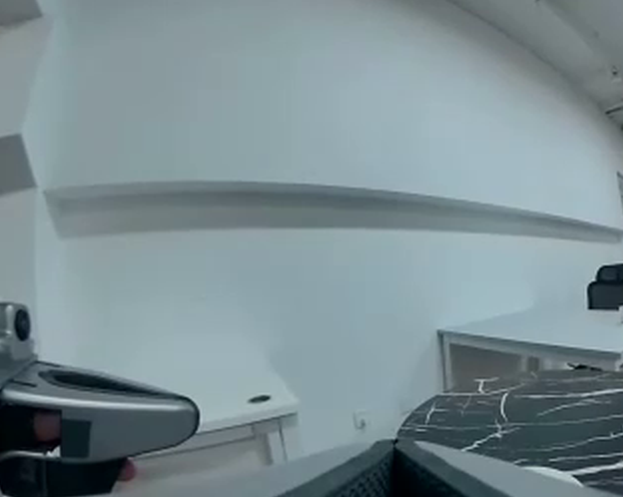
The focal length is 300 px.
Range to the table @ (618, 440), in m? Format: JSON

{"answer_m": 0.288}

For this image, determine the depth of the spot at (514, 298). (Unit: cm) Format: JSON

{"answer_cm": 173.7}

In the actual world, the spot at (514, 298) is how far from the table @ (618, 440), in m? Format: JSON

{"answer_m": 1.681}

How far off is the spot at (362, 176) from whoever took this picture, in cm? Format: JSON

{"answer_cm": 135.5}

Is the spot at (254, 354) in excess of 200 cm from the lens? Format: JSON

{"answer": false}

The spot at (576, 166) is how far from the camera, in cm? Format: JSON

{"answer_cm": 202.5}

